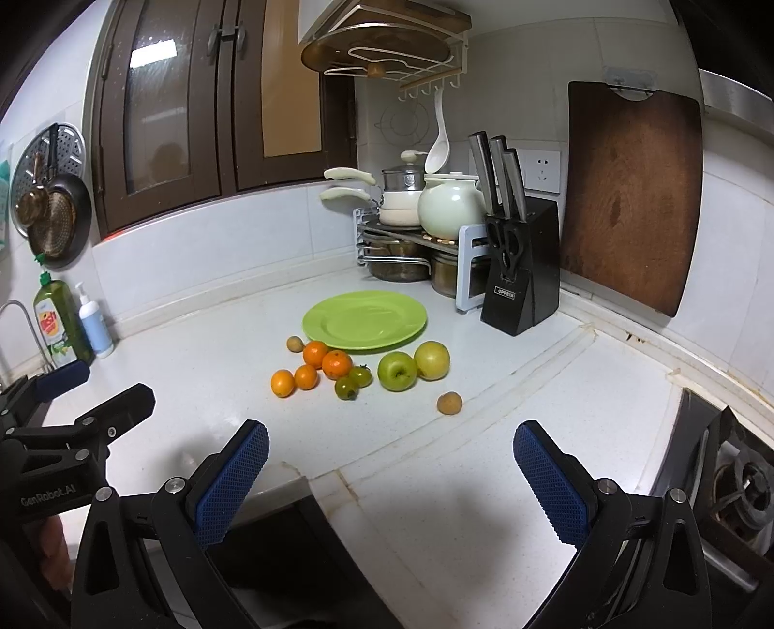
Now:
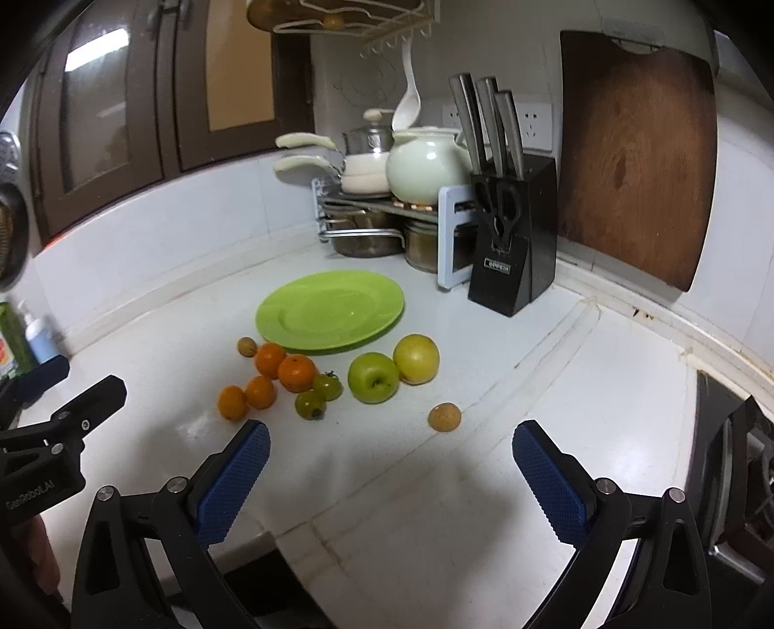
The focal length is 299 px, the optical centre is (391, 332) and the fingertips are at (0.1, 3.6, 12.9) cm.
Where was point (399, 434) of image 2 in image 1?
[413, 414]
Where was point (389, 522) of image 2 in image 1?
[399, 474]
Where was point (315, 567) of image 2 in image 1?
[337, 502]
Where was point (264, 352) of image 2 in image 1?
[311, 348]
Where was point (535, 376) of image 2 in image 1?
[527, 381]
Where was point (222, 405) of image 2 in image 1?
[273, 384]
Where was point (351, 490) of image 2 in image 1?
[372, 450]
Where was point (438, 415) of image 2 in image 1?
[444, 400]
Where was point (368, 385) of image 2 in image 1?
[392, 375]
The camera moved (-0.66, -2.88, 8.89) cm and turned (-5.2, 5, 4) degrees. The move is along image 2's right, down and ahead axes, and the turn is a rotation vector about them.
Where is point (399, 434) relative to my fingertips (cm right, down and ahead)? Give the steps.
Same point in image 1: (413, 414)
Lens distortion: small
Without the rotation = (413, 414) rotated by (5.2, -5, -4) degrees = (391, 384)
Shift in y = 384 - 434 = -50 px
Pixels from centre = 384 - 332 = 52 px
Depth = (focal length * move down - pixels from centre * move ahead) / shift = (299 * (-2.88) - 52 * 8.89) / (-50) = (-861.12 - 462.28) / (-50) = -1323.4 / (-50) = 26.5 cm
Right of the camera: about 0.7 cm
Down from the camera: about 9.3 cm
Offset = (right, down, depth) - fingertips = (0.7, 9.3, 26.5) - (0.1, 3.6, 12.9) = (0.6, 5.7, 13.6) cm
Would closing now pinch that exact spot? no
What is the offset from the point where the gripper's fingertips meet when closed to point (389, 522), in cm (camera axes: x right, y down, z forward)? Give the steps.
Same point in image 1: (399, 474)
Lens distortion: too large to triangulate
Depth by eye: about 19.3 cm
Right of the camera: about -0.2 cm
Down from the camera: about 14.3 cm
Offset = (right, down, depth) - fingertips = (-0.2, 14.3, 19.3) - (0.1, 3.6, 12.9) = (-0.3, 10.7, 6.4) cm
Would closing now pinch that exact spot? no
